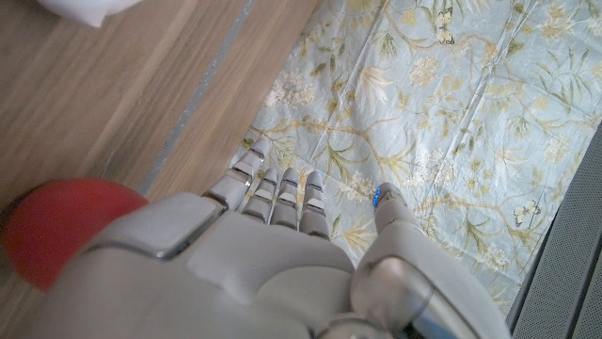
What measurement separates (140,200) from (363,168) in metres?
0.479

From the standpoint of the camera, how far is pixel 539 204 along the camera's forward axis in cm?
60.7

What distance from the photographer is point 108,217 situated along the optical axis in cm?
14.0

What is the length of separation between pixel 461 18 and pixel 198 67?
683 millimetres

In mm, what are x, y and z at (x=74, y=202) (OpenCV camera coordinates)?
(-148, 15, 134)

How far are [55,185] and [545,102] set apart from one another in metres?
0.977

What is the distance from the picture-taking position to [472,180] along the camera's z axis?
58.8 centimetres

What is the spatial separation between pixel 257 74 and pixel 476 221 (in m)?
0.682

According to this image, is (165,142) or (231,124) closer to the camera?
(165,142)

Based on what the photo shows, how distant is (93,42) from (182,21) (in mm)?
80

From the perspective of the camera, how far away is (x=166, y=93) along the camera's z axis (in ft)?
0.696

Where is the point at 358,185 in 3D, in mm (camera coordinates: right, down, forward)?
(144, 22, 555)

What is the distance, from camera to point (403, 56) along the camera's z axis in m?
0.541

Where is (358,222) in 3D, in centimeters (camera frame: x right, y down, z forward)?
(14.5, 11.3, 56.1)

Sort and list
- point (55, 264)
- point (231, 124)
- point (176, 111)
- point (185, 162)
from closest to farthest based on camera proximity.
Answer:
1. point (55, 264)
2. point (176, 111)
3. point (185, 162)
4. point (231, 124)

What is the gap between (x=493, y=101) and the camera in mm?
581

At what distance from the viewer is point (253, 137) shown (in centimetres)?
53.0

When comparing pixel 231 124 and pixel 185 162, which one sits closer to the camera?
pixel 185 162

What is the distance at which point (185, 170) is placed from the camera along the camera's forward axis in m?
0.324

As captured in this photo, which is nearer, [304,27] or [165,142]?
[165,142]

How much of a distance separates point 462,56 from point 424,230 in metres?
0.449

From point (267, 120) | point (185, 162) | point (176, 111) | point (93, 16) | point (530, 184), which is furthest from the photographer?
point (530, 184)

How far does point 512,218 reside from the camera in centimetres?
60.4
